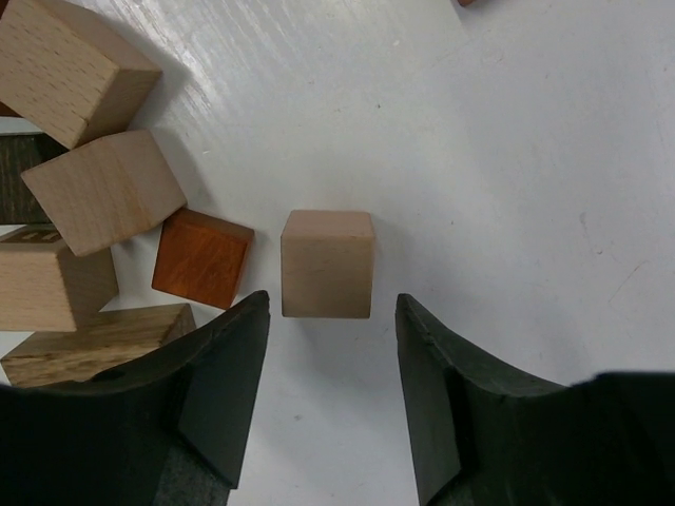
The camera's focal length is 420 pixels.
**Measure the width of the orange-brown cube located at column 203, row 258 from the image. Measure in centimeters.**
approximately 3.0 cm

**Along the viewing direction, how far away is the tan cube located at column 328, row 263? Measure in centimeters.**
approximately 12.8 cm

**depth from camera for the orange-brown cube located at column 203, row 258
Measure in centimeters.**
approximately 14.8 cm

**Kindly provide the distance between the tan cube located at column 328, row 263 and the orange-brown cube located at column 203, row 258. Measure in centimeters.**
approximately 4.9 cm

